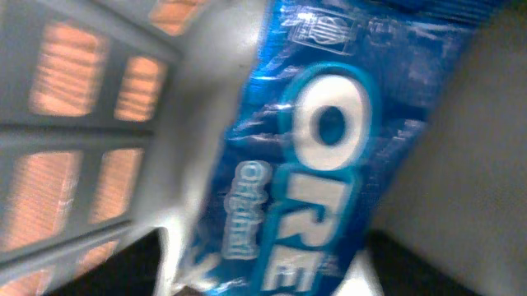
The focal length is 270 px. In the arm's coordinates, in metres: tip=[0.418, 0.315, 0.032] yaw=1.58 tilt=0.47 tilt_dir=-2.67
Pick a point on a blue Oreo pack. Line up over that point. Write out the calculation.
Blue Oreo pack: at (357, 57)
Spot straight below the gripper: (262, 243)
Error right in the image ≈ 0.030 m
Error up in the image ≈ 0.061 m
Image right, in the arm's axes = (cos(yaw), sin(yaw)) = (cos(1.58), sin(1.58)) = (-0.009, 1.000)
Image up, in the arm's axes = (-sin(yaw), cos(yaw)) = (-1.000, -0.009)
Move = error right * image right + error up * image up = 0.030 * (-0.009, 1.000) + 0.061 * (-1.000, -0.009) = (-0.061, 0.029) m
Goal = tip + move = (0.418, 0.315) + (-0.061, 0.029) = (0.357, 0.344) m
Distance to move = sqrt((-0.061)^2 + 0.029^2) = 0.068 m
Lined up before moving (within 0.02 m)? 0.068 >= 0.02, so no
